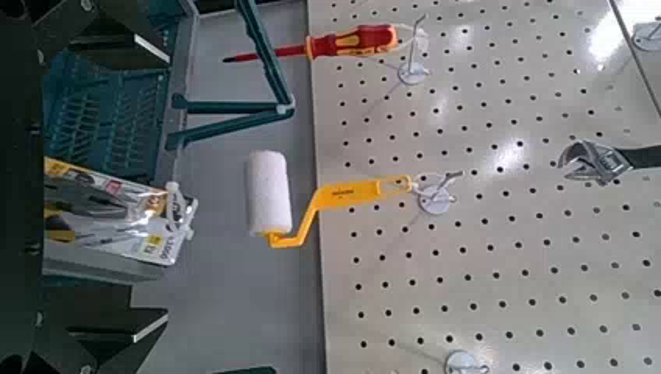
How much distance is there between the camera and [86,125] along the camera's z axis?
339 millimetres

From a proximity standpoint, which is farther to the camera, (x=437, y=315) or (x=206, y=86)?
(x=206, y=86)

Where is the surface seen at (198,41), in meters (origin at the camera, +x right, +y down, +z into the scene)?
(-0.223, -0.249, 0.561)

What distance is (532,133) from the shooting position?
39.3cm

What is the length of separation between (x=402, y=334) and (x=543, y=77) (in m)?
0.35

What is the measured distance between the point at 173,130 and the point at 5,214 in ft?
0.90

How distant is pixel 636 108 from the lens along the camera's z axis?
1.260ft

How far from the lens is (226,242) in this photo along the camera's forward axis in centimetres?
44.0

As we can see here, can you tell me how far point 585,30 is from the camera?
0.43m

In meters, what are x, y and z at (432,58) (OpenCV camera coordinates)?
(0.133, -0.174, 0.445)

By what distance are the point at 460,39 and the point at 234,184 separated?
36.3 centimetres

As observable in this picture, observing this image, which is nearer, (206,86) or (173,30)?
(173,30)

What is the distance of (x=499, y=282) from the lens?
0.35 metres

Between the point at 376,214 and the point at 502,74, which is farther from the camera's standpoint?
the point at 502,74

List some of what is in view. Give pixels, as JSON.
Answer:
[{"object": "card", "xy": [103, 220]}]

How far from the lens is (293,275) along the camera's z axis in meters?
0.41

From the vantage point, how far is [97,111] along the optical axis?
343 millimetres

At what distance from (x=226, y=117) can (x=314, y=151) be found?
14.8 centimetres
